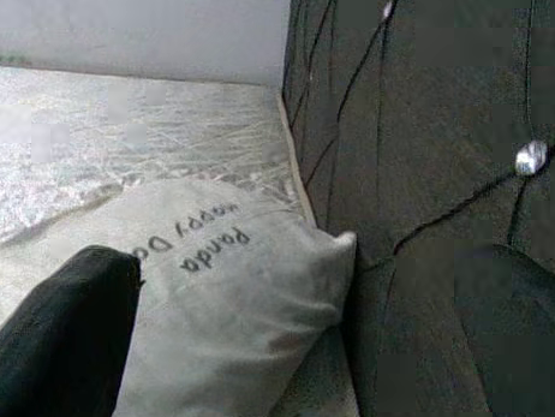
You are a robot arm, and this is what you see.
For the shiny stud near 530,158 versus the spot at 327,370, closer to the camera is the shiny stud near 530,158.
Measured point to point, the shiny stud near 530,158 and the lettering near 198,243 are 277 millimetres apart.
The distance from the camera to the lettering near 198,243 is 442 millimetres.
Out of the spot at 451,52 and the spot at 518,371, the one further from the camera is the spot at 451,52.
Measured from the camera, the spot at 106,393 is 83 millimetres away.
